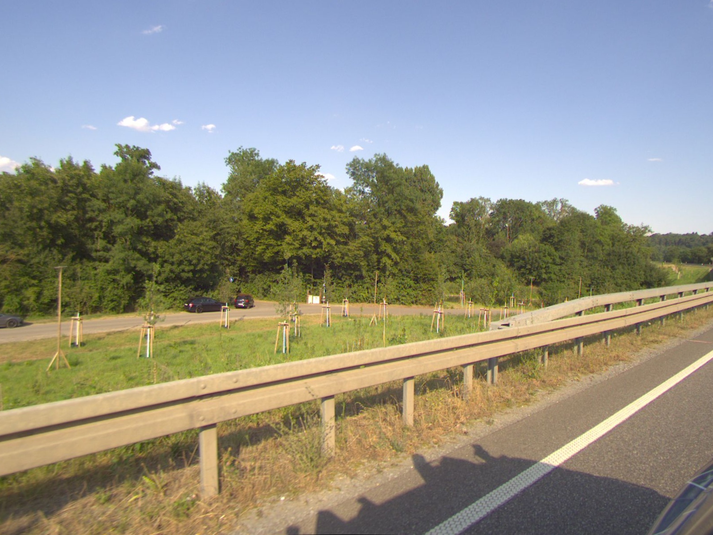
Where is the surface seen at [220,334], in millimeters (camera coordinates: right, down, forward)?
(-9281, 4363, 30029)

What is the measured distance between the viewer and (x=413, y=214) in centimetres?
5769

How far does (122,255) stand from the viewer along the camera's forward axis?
3959 cm

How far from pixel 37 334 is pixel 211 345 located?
14.0m

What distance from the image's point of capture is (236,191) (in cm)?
5973

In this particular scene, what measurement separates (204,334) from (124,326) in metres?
7.01

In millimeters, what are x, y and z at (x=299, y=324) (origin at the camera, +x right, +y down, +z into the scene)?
(-4629, 4426, 35558)

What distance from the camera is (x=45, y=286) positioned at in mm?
36965

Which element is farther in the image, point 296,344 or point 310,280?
point 310,280

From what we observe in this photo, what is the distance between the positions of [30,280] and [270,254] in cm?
2611

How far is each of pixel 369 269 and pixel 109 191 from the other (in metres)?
31.2

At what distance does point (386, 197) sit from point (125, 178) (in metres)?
30.9

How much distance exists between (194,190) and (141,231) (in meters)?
17.8

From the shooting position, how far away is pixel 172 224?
47785mm

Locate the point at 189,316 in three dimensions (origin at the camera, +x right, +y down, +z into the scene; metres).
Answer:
(-15.65, 4.38, 41.04)

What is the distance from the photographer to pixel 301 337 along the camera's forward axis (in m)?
29.0

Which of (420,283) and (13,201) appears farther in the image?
(420,283)

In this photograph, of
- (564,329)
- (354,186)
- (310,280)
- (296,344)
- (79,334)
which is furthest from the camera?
(354,186)

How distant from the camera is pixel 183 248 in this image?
4250cm

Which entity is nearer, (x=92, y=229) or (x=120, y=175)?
(x=120, y=175)

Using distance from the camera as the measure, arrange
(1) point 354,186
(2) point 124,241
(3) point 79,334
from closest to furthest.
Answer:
(3) point 79,334 → (2) point 124,241 → (1) point 354,186

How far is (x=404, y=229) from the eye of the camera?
195 ft

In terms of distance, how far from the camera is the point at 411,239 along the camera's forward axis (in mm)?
58012
